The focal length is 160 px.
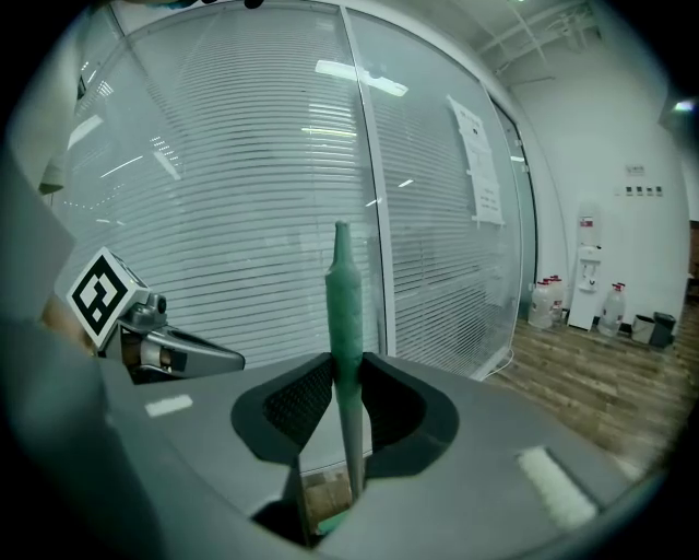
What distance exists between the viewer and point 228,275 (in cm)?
34.1

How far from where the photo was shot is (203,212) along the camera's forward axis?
0.302 m

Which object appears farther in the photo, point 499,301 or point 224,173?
point 499,301

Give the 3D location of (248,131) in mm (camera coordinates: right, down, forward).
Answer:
(-259, -363, 306)

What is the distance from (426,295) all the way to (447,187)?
0.424 metres

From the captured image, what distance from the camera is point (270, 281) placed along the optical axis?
37.9cm

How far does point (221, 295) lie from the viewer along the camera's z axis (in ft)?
1.109

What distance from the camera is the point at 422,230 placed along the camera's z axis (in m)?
0.519

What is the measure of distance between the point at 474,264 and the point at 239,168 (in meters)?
0.926

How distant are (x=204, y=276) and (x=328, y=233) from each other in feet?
1.065

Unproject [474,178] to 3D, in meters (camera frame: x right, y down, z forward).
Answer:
(0.568, -0.429, 0.585)

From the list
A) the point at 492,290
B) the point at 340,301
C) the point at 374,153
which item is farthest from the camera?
the point at 492,290

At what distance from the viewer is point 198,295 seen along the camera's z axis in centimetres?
31.6

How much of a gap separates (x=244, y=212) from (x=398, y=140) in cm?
51.7

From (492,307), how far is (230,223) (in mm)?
1234

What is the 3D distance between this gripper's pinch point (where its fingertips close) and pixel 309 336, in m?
0.360

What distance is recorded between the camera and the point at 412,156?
1.558ft

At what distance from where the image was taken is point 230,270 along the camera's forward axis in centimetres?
34.2

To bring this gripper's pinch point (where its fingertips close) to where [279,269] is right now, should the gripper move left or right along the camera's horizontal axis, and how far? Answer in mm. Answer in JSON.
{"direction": "left", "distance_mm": 164}

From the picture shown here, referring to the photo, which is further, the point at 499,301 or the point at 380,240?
the point at 499,301

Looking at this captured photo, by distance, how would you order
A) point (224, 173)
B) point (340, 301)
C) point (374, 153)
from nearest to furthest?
point (340, 301) → point (224, 173) → point (374, 153)

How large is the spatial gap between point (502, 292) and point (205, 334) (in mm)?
1413

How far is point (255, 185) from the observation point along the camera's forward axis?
0.337 m

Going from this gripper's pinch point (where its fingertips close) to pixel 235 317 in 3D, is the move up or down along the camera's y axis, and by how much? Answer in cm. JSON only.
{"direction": "down", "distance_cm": 5.7}

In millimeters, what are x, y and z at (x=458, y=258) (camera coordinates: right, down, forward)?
(442, -60, 601)

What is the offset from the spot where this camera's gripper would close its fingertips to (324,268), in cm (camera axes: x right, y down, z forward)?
(-5.7, -6.6, 32.0)
